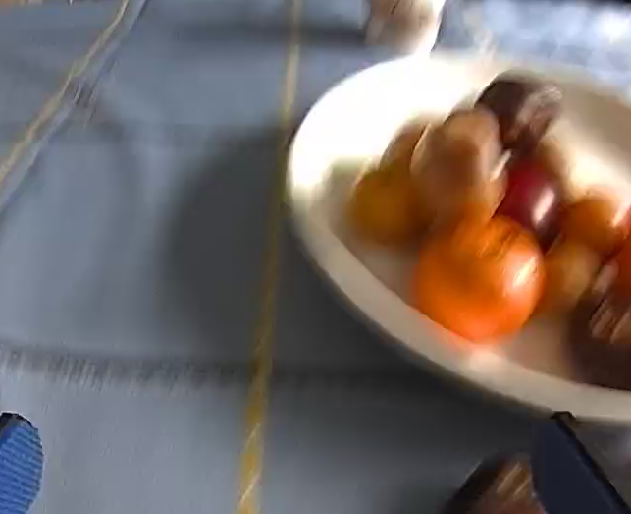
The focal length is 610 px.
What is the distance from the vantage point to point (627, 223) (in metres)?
0.231

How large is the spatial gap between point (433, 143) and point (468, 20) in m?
0.331

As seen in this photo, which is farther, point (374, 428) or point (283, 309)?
point (283, 309)

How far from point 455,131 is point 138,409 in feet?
0.497

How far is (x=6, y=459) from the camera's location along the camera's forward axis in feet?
0.307

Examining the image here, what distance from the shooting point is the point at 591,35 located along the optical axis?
1.655 feet

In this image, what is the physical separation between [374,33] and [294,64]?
74mm

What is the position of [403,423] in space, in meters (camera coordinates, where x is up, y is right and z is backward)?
(-0.058, 0.031, -0.204)

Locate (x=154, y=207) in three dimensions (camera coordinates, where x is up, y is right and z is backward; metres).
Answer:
(0.024, -0.078, -0.285)

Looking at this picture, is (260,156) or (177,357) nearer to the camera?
(177,357)

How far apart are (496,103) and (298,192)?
3.53 inches

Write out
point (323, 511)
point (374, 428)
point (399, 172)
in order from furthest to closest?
point (399, 172), point (374, 428), point (323, 511)

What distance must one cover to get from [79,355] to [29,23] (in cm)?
39.6

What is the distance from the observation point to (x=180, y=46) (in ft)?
1.428

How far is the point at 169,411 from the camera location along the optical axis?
7.99 inches

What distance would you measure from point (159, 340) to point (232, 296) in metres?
0.036

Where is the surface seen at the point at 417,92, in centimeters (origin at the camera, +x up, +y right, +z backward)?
(9.3, 5.8, -33.1)

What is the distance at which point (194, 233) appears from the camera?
0.896 feet

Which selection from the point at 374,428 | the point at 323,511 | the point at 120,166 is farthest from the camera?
the point at 120,166

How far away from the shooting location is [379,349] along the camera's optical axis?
229 mm

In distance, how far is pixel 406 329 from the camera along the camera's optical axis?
7.57 inches

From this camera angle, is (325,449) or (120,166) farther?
(120,166)

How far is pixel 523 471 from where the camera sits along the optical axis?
6.45 inches
